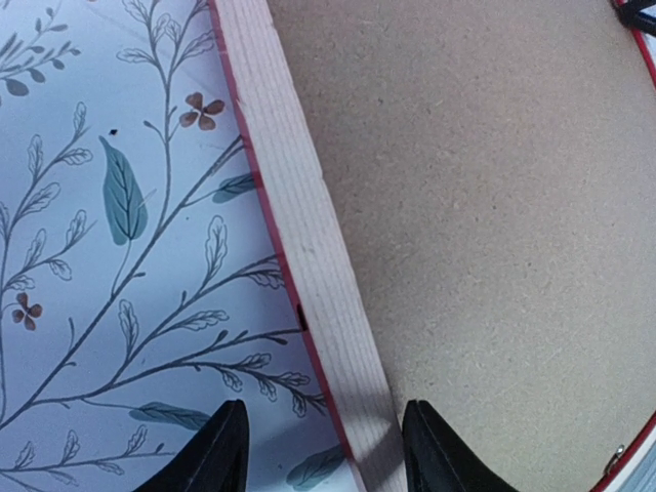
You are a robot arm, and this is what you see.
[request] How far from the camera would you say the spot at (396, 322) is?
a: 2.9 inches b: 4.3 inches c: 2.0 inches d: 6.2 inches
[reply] b: 4.3 inches
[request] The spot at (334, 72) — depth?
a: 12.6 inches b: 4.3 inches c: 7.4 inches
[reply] b: 4.3 inches
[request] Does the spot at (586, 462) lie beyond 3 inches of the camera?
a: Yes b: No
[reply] a: Yes
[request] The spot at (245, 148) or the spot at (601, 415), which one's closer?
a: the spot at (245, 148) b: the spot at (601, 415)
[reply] a: the spot at (245, 148)
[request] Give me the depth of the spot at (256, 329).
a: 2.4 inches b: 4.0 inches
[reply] b: 4.0 inches
